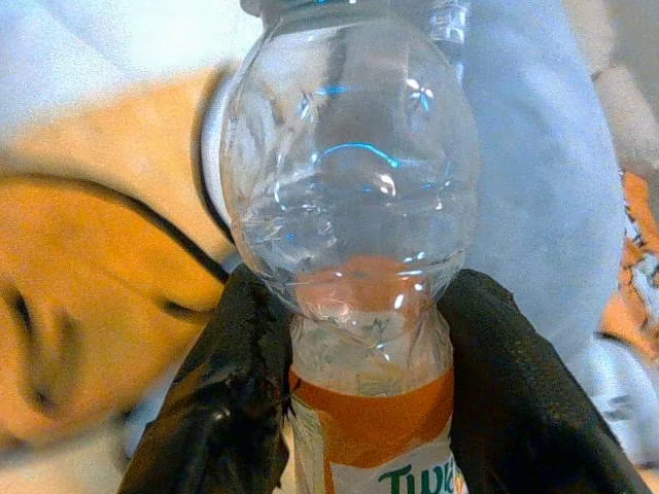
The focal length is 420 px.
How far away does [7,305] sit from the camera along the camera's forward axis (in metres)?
0.17

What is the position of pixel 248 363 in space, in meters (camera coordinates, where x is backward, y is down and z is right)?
(-0.062, 0.018, -0.012)

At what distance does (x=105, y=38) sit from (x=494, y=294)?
0.27 metres

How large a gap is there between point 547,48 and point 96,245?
0.850 feet

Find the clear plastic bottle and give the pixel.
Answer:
(350,196)

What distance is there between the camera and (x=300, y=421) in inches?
2.83

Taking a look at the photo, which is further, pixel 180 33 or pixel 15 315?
pixel 180 33

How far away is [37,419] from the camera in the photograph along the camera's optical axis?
164 millimetres

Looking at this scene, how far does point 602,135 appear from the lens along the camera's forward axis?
0.778ft

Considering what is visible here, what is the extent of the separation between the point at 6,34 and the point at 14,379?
0.610 ft

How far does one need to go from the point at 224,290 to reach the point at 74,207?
140 millimetres

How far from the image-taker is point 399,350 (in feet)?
0.22

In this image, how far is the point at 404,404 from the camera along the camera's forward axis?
0.216 feet

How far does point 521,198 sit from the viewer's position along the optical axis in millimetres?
198

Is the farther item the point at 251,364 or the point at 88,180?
the point at 88,180

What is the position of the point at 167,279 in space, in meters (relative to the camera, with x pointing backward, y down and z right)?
(-0.192, 0.017, -0.076)

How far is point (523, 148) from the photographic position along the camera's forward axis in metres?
0.20

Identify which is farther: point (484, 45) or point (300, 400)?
point (484, 45)
